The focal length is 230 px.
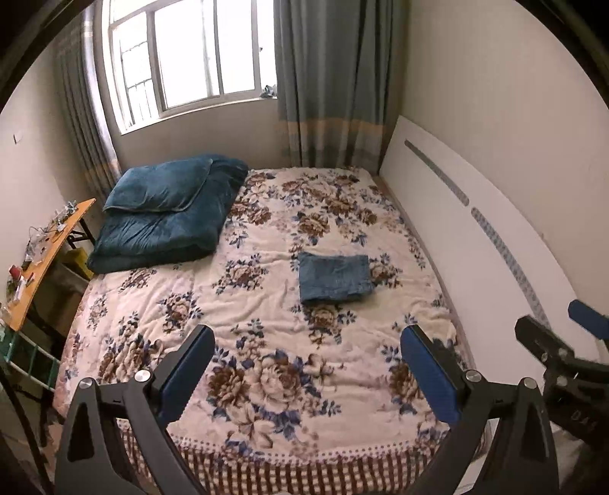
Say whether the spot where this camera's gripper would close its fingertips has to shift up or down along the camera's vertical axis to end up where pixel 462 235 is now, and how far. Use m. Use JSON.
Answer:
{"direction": "up", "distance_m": 0.132}

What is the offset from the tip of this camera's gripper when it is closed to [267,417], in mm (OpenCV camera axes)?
(-115, 440, 441)

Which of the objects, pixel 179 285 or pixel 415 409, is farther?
pixel 179 285

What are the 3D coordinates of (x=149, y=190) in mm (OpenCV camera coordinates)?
(-875, -377, 1045)

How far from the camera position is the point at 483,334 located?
65.7cm

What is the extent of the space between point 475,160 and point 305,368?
109.2cm

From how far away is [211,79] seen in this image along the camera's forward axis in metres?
1.30

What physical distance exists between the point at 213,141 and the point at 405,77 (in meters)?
1.53

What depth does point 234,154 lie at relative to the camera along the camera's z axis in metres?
1.66

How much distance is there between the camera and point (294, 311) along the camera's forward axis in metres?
0.83

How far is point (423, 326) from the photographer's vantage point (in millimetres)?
769

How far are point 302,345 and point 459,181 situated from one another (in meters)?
0.95

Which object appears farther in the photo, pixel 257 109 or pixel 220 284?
pixel 257 109

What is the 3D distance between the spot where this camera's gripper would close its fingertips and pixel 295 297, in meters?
0.75

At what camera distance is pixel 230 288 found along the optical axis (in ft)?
2.95

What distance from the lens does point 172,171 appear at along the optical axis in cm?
110.1

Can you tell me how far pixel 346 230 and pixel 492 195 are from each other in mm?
704

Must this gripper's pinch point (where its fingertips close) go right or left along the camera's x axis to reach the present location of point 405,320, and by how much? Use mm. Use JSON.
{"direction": "right", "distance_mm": 373}

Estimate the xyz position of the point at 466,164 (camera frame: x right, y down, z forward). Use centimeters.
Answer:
(70.4, -41.4, 78.3)

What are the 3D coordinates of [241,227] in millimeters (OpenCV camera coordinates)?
(-327, -159, 1138)

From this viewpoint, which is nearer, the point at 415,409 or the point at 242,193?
the point at 415,409

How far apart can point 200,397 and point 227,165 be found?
125.0 centimetres

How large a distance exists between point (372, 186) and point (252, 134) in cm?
96.9

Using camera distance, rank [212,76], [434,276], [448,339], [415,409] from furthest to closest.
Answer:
[212,76] > [434,276] > [448,339] > [415,409]

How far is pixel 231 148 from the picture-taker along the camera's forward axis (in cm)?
162.2

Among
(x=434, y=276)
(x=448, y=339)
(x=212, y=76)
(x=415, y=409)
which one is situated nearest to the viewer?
(x=415, y=409)

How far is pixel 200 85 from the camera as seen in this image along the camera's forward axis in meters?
1.33
